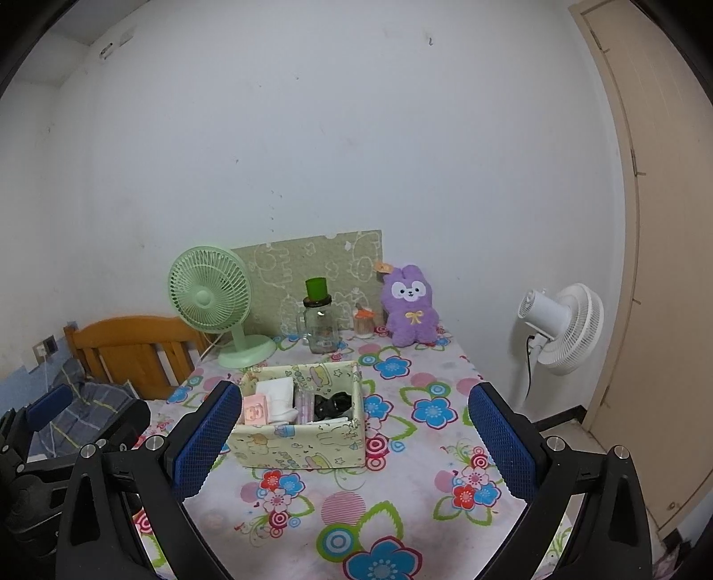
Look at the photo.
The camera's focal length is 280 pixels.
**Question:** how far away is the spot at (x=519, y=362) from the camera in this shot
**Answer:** 89.7 centimetres

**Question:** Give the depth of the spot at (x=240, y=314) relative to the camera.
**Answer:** 60.7 centimetres

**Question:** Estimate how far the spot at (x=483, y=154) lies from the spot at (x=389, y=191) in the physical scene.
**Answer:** 32.5 centimetres

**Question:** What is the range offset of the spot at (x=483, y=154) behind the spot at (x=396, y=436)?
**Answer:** 26.3 centimetres

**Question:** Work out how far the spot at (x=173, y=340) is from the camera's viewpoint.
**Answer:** 79.8 centimetres

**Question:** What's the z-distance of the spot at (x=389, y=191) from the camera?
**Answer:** 70.8 centimetres

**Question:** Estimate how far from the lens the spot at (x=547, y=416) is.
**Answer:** 103.8 centimetres

